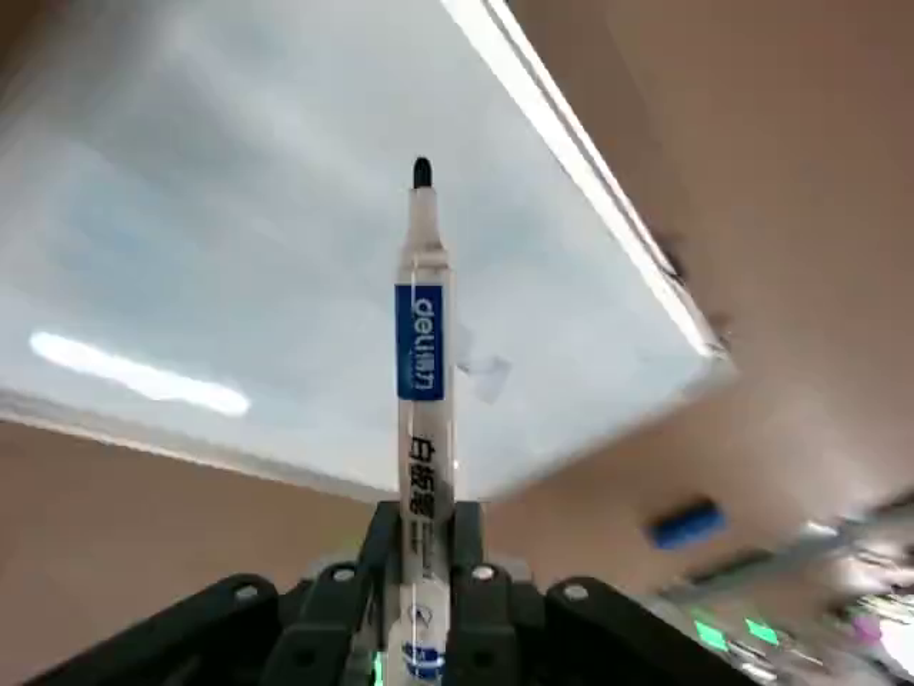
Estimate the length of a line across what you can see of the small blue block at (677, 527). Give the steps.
True size ~ 10.2 cm
Endpoints: (648, 539), (721, 510)
Apparent size = sqrt((721 - 648)**2 + (539 - 510)**2) = 79 px
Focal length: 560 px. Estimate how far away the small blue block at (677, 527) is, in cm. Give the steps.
Depth = focal length * true size / apparent size = 560 * 10.2 / 79 = 72.3 cm
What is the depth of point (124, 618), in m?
0.519
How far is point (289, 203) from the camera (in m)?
0.219
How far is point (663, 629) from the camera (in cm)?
9.2
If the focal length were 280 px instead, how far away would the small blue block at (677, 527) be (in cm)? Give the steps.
Depth = focal length * true size / apparent size = 280 * 10.2 / 79 = 36.2 cm
